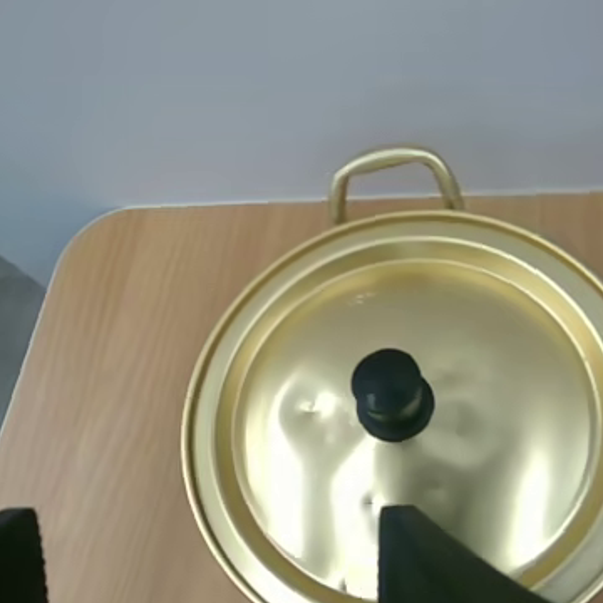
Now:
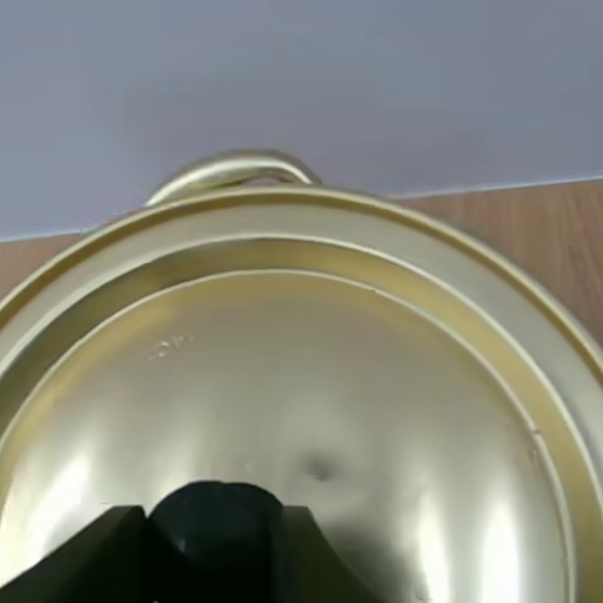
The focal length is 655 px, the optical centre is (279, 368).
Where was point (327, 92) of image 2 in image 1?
[458, 116]
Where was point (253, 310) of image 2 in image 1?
[406, 243]
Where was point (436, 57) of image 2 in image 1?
[534, 98]
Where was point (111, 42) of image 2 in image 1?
[324, 73]
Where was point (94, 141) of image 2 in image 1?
[289, 137]
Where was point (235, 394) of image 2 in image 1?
[392, 291]
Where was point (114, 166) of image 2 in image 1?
[296, 156]
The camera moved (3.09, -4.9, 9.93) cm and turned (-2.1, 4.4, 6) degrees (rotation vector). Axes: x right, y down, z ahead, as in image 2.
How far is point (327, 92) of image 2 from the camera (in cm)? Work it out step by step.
In image 1: (458, 116)
Lens distortion: small
Without the rotation = (458, 116) rotated by (2.1, -4.4, -6) degrees = (379, 78)
Disparity in x = 379 - 327 = 52 px
Pixels from centre = 379 - 279 = 100 px
Depth = (focal length * move right - pixels from centre * move ahead) / disparity = (655 * 3.09 - 100 * 9.93) / 52 = (2023.95 - 993) / 52 = 1030.95 / 52 = 19.8 cm
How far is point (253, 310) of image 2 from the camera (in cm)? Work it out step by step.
In image 1: (406, 243)
Lens distortion: small
Without the rotation = (406, 243) rotated by (2.1, -4.4, -6) degrees = (340, 210)
Disparity in y = 210 - 310 = -100 px
Pixels from centre = 210 - 368 = -158 px
Depth = (focal length * move down - pixels from centre * move ahead) / disparity = (655 * (-4.9) - (-158) * 9.93) / (-100) = (-3209.5 - (-1568.94)) / (-100) = -1640.56 / (-100) = 16.4 cm
